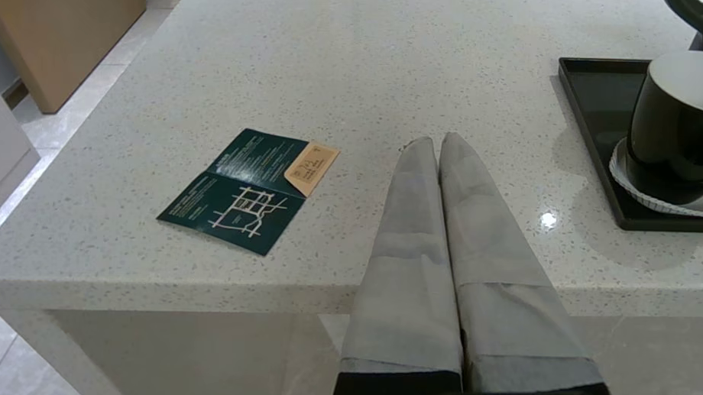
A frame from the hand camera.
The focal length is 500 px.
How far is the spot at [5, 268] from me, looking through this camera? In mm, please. 387
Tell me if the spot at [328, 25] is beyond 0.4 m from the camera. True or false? True.
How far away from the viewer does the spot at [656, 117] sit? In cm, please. 33.6
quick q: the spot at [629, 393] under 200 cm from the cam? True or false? True.
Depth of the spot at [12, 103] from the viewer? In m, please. 1.988
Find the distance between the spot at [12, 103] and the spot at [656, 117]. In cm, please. 226.7
